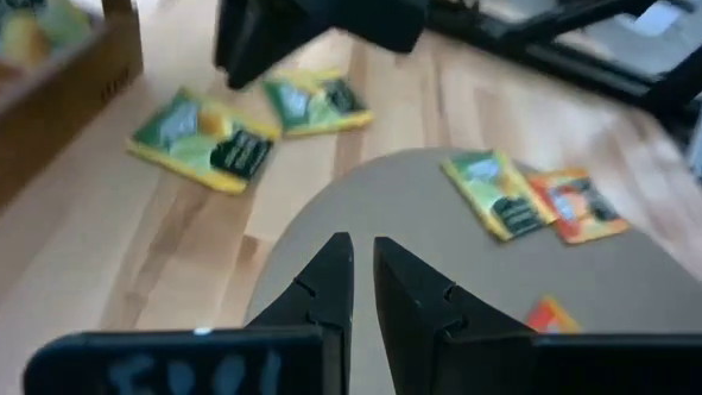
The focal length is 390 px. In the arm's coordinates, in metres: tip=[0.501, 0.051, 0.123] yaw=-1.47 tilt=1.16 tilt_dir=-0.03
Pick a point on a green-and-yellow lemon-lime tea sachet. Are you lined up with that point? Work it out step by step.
Green-and-yellow lemon-lime tea sachet: at (208, 144)
Going straight down, the gripper lands at: (293, 374)
Error right in the picture ≈ -0.069 m
Error up in the picture ≈ 0.128 m
Picture right, in the arm's axes = (cos(yaw), sin(yaw)) = (cos(-1.47), sin(-1.47)) = (0.101, -0.995)
Picture up, in the arm's axes = (-sin(yaw), cos(yaw)) = (0.995, 0.101)
Move = error right × picture right + error up × picture up = -0.069 × (0.101, -0.995) + 0.128 × (0.995, 0.101) = (0.120, 0.082) m
New position = tip + move = (0.501, 0.051) + (0.120, 0.082) = (0.621, 0.133) m
Length of the move = √(0.120² + 0.082²) = 0.145 m
Lined up (within 0.02 m)? 0.145 ≥ 0.02, so no
